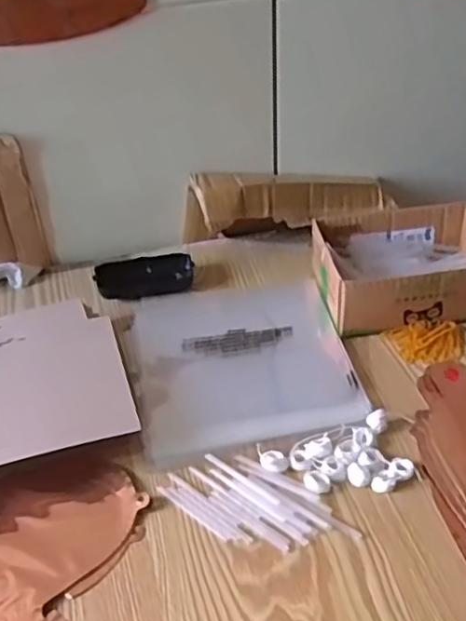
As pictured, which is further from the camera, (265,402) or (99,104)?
(99,104)

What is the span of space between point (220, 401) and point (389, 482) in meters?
0.175

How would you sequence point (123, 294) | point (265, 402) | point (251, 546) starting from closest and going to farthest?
point (251, 546) → point (265, 402) → point (123, 294)

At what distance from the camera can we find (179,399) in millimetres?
632

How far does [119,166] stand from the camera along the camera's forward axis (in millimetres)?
801

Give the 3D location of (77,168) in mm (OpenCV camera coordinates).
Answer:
(-178, -161, 783)

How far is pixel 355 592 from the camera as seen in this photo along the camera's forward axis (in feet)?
1.565

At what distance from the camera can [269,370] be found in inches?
25.75

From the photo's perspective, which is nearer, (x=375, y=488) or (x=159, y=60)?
(x=375, y=488)

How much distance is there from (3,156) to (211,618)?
530mm

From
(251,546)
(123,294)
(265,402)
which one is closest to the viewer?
(251,546)

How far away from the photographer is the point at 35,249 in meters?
0.814

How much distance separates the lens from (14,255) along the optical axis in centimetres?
82.8

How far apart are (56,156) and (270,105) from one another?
0.831ft

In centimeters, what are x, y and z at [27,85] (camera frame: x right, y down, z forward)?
(-21.6, -23.6, 72.6)

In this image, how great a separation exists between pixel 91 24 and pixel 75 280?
0.898ft

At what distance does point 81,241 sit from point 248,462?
1.269 ft

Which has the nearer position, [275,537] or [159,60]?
[275,537]

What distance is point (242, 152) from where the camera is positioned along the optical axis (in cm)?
82.2

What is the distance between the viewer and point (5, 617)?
1.544 feet

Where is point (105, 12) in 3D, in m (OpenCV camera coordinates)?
(-0.125, -0.292, 0.686)

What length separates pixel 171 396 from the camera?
0.636 m

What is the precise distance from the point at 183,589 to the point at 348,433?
200mm
